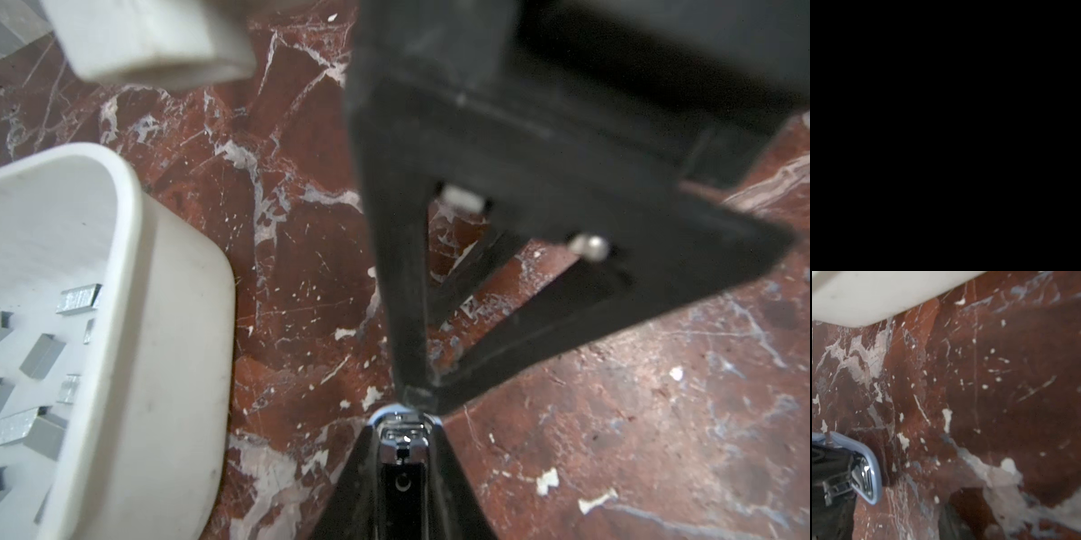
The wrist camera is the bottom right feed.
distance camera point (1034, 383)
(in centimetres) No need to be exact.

Roughly 9cm from the viewpoint.

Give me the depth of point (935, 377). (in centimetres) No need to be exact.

Approximately 11cm.

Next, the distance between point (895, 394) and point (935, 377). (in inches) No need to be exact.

Somewhere around 1in.

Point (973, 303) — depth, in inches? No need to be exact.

Approximately 4in.

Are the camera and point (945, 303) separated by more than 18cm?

no

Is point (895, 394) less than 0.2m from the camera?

yes

